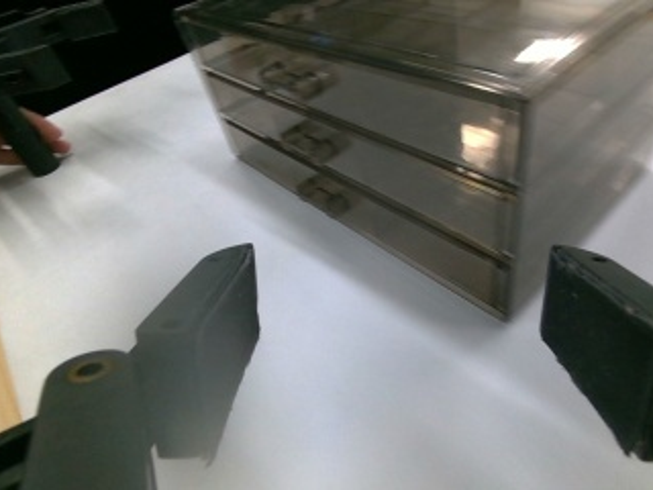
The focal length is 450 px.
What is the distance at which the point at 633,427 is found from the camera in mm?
67

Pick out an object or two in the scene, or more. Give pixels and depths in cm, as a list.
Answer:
- drawer chest (419, 123): 15.6 cm

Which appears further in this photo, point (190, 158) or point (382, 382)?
point (190, 158)

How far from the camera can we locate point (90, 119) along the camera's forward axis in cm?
46.0

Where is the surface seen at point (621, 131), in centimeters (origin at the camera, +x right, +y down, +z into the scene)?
(12.6, -4.8, 17.9)

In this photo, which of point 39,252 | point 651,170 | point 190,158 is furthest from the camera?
point 190,158

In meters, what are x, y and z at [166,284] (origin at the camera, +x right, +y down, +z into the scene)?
(-0.089, 0.022, 0.255)

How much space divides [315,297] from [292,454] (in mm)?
76

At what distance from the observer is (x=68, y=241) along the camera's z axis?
310 millimetres

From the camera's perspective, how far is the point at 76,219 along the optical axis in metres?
0.329

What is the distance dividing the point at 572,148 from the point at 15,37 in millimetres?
394

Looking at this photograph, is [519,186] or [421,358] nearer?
[519,186]

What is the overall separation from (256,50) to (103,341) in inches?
6.53

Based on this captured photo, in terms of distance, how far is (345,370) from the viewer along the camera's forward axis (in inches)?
7.45

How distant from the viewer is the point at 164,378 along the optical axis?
0.233 feet

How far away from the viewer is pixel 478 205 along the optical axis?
0.515 ft

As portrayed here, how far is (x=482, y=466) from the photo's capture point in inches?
5.90

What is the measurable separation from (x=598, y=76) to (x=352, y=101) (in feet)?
0.294
